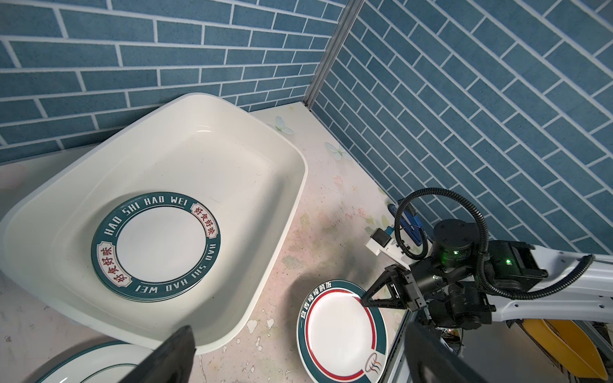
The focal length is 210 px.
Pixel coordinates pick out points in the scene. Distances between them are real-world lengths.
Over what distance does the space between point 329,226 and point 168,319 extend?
0.400m

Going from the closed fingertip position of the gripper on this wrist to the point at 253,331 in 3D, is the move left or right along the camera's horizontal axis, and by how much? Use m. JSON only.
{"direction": "left", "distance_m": 0.079}

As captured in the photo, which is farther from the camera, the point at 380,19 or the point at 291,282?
the point at 380,19

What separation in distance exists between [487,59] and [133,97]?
835 millimetres

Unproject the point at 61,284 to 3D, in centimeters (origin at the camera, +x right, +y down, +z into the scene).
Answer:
(-33.0, 9.6, 29.8)

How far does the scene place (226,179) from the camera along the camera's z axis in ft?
1.681

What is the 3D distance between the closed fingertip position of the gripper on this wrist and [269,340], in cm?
34.6

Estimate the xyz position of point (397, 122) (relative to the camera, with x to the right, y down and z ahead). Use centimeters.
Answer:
(33.9, -27.8, 73.3)

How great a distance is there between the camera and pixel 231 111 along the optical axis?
1.737 feet

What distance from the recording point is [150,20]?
36.8 cm

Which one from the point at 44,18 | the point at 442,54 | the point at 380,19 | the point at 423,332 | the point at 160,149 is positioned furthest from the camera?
the point at 380,19

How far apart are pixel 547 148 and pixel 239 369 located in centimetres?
83.9

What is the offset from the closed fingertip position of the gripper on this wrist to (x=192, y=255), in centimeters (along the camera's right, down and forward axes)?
(-18.7, 2.6, 28.7)

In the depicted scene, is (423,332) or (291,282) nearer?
(423,332)

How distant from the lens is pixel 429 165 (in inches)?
28.48

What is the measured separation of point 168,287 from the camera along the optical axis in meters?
0.340

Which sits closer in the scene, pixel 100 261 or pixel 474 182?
pixel 100 261

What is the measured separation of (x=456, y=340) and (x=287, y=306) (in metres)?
0.487

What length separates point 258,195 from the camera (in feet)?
1.741

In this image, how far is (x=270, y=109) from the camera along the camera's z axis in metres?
0.745

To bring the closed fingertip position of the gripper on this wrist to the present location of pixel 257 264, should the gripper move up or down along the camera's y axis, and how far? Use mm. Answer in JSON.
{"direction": "down", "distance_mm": 50}

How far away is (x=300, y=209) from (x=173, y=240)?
29.9 centimetres

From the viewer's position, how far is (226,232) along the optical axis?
45.3 cm

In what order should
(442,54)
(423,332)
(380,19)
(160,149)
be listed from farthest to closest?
(380,19)
(442,54)
(160,149)
(423,332)

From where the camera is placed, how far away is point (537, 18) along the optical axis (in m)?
0.475

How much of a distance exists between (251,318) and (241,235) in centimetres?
15.4

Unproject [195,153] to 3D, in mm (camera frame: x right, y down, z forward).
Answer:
(-243, -124, 508)
